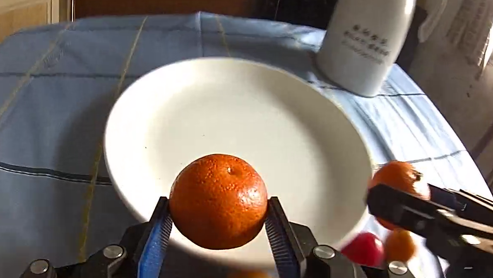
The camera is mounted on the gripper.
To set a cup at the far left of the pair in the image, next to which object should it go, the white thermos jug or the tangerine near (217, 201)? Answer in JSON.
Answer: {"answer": "the tangerine"}
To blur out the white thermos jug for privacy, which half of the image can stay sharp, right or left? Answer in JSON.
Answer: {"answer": "left"}
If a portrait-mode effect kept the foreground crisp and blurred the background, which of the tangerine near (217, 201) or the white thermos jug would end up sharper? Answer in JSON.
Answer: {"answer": "the tangerine"}
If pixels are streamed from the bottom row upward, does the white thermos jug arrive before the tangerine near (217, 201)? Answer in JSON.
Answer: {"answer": "no"}
